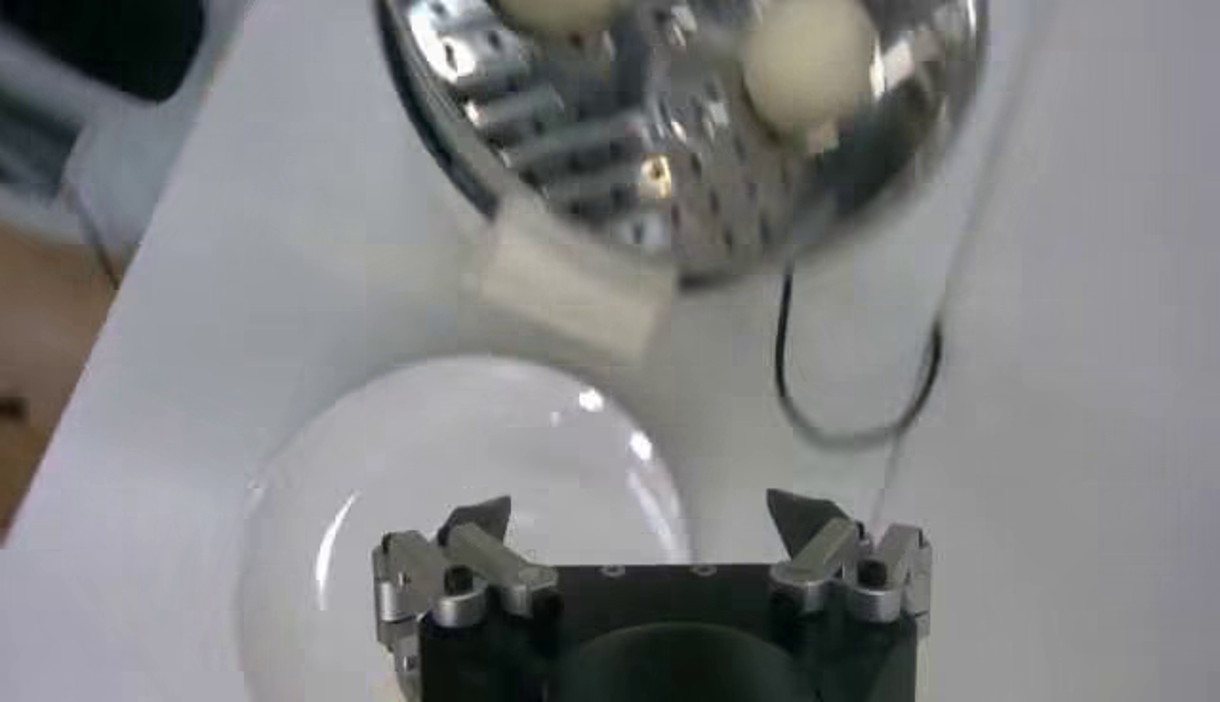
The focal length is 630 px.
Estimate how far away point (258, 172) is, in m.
0.423
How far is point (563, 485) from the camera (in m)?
0.468
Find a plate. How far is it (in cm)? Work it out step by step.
Pixel: (467, 430)
Edges: (237, 612), (634, 422)
Apparent span = √((634 - 237)² + (612 - 422)²) = 440 px
True span ≈ 29.2 cm
Depth = focal length · true span / apparent span = 630 · 29.2 / 440 = 41.8 cm
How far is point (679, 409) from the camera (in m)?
0.499
